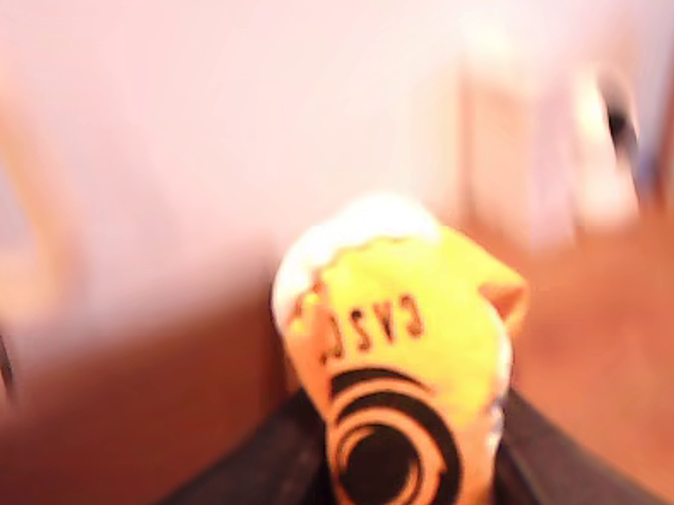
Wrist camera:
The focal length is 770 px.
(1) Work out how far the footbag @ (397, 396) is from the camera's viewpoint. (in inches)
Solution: approximately 3.6 in
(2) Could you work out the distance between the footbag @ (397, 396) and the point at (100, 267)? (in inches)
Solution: approximately 21.9 in
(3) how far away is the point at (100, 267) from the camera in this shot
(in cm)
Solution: approximately 61.2 cm
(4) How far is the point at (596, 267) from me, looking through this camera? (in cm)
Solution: approximately 66.5 cm
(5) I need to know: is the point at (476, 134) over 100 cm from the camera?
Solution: no
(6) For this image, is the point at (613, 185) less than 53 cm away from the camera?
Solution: no
